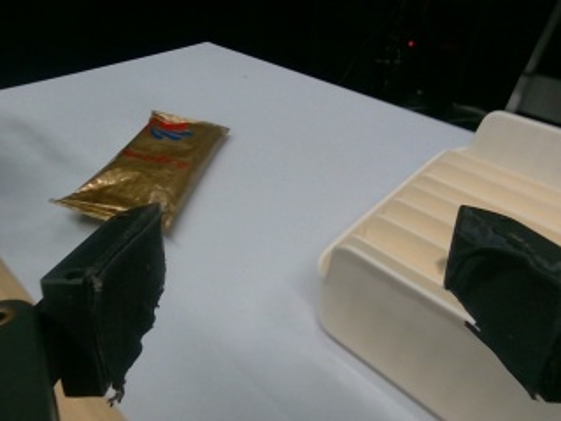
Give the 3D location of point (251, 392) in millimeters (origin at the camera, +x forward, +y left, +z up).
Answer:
(218, 17, -104)

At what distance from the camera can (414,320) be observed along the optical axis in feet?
0.587

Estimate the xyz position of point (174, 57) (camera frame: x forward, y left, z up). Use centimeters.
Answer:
(66.6, 18.8, 27.2)

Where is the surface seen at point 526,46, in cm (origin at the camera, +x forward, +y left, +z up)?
(172.5, -109.8, 73.2)

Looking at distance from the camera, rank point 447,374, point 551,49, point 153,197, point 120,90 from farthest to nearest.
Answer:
point 551,49, point 120,90, point 153,197, point 447,374

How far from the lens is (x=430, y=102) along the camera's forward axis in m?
2.022

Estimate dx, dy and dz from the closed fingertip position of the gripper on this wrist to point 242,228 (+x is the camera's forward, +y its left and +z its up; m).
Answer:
(0.214, 0.037, -0.009)

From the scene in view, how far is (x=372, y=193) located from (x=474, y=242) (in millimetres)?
304

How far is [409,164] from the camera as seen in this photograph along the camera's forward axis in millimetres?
431

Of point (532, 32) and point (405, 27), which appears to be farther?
point (405, 27)

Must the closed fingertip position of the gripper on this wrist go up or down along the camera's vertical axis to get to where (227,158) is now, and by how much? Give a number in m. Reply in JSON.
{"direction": "up", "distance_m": 0.063}

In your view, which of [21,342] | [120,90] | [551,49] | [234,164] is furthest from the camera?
[551,49]

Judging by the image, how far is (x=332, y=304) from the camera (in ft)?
0.727

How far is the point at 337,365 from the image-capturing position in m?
0.235

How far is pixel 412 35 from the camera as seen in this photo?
1998mm

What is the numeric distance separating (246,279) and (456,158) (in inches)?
7.98

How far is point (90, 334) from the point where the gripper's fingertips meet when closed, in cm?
6.3

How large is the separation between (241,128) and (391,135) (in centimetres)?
18.9

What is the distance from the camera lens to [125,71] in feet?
1.959

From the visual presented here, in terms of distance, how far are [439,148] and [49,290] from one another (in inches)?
18.58

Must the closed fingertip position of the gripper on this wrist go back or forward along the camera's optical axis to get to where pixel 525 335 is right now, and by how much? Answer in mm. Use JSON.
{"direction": "back", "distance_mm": 42}

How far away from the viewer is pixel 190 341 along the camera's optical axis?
240 mm

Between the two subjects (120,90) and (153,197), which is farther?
(120,90)

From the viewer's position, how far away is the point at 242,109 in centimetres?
51.4

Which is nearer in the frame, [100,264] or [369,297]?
[100,264]

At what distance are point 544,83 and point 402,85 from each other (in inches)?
25.50
